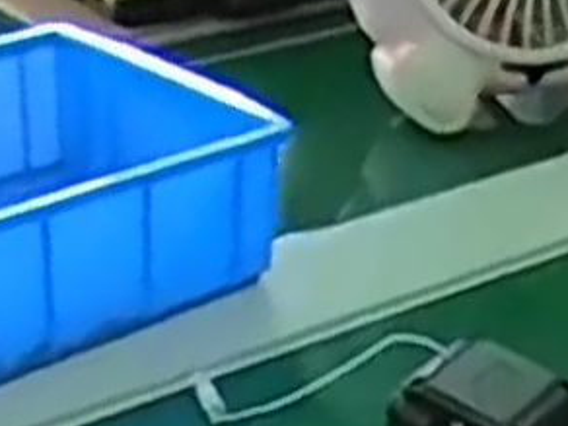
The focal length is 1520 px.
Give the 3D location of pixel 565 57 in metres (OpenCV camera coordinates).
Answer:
(0.172, -0.095, 0.941)

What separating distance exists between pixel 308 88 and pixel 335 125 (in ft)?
0.103

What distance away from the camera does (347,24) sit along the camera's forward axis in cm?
97.2

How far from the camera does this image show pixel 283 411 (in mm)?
707

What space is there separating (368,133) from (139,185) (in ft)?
1.161

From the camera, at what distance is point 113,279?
713mm

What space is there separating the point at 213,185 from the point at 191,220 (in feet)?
0.066

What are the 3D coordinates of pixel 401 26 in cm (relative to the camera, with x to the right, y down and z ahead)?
(7.4, -11.7, 95.6)

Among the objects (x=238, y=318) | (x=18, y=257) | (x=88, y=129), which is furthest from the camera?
(x=88, y=129)

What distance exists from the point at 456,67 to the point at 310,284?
0.723 feet

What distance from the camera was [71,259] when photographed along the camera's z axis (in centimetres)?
68.7

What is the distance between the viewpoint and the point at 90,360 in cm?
77.3

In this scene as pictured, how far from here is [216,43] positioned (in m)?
1.059

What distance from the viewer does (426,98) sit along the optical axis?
38.15 inches

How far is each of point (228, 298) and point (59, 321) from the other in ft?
0.365

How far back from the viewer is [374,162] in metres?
1.033

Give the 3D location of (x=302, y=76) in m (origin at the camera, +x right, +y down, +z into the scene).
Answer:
(0.012, -0.093, 1.034)

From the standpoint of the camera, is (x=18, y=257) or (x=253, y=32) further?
(x=253, y=32)

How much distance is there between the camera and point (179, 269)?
74.3 cm

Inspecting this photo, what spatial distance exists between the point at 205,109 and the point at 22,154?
15.9cm

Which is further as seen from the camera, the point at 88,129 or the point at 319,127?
the point at 319,127

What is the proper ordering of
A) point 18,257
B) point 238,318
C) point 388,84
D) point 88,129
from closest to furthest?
point 18,257, point 238,318, point 88,129, point 388,84

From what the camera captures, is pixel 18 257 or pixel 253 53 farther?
pixel 253 53
